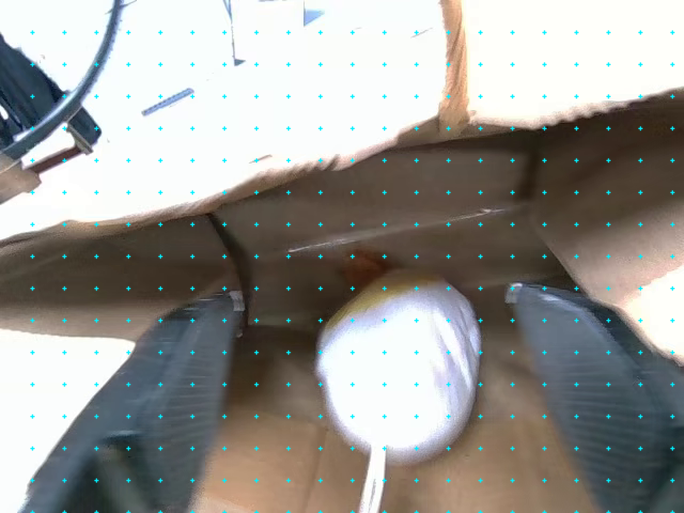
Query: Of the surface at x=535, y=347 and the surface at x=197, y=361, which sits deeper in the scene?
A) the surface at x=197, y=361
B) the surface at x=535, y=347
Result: B
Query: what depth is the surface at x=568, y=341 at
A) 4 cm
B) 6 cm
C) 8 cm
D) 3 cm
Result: C
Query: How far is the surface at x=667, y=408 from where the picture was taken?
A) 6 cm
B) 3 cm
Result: A
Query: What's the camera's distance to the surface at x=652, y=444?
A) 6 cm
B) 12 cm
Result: A
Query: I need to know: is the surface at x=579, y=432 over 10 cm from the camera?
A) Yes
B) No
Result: B
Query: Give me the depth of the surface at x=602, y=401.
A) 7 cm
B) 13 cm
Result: A
